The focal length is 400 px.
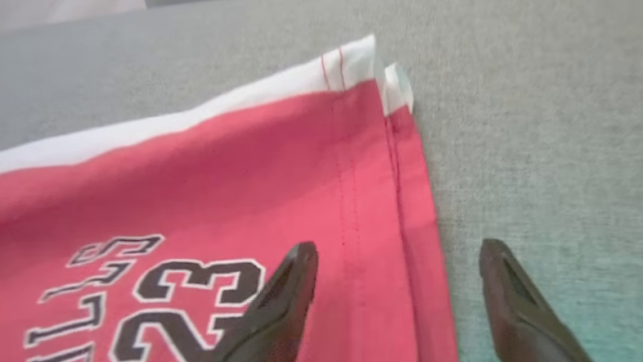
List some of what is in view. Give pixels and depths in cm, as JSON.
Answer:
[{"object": "shorts", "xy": [113, 220], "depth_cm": 16.1}]

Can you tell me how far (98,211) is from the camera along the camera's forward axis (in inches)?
6.30

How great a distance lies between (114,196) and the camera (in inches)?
6.23

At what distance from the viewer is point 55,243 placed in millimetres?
161

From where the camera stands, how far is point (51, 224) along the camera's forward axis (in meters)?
0.160

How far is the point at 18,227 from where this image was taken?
159 millimetres

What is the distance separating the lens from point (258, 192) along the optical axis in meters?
0.157

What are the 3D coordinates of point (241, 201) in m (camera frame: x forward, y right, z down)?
(0.158, -0.029, 0.008)

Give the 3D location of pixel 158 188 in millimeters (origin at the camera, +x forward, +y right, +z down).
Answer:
(158, -58, 3)

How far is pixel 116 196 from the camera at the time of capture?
6.23 inches

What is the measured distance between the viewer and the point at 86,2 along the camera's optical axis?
1.210 meters
